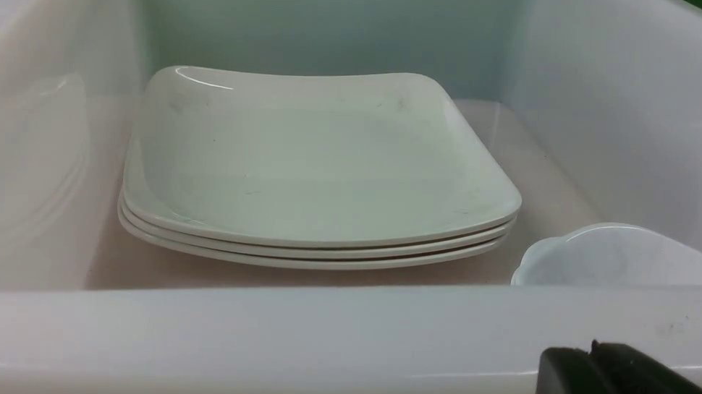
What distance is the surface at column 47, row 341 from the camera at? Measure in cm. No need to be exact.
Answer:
13 cm
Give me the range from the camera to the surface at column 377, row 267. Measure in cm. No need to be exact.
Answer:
36 cm
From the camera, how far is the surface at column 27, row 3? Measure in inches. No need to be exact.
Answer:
12 in
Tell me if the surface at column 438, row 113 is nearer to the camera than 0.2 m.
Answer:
No
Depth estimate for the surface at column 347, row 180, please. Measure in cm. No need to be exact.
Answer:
44 cm
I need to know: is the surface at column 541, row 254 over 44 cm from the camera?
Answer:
No
